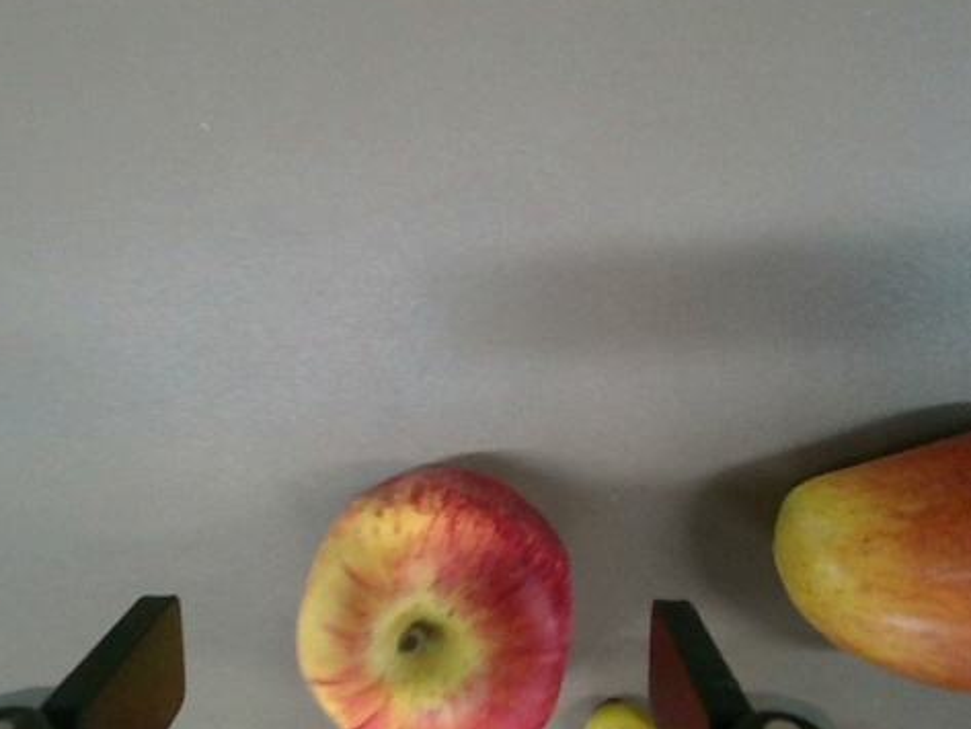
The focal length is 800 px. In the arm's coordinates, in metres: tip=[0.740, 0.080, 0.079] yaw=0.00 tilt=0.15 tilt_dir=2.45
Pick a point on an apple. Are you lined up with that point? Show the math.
Apple: pixel (436, 647)
Going straight down, the gripper lands at: (433, 611)
Gap right in the image ≈ 0.000 m
Gap up in the image ≈ -0.009 m
Image right, in the arm's axes = (cos(yaw), sin(yaw)) = (cos(0.00), sin(0.00)) = (1.000, 0.000)
Image up, in the arm's axes = (-sin(yaw), cos(yaw)) = (0.000, 1.000)
Move = gap right × image right + gap up × image up = 0.000 × (1.000, 0.000) + (-0.009) × (0.000, 1.000) = (0.000, -0.009) m
New position = tip + move = (0.740, 0.080) + (0.000, -0.009) = (0.740, 0.071) m
Length of the move = √(0.000² + (-0.009)²) = 0.009 m
Lined up (within 0.02 m)? 0.009 < 0.02, so yes
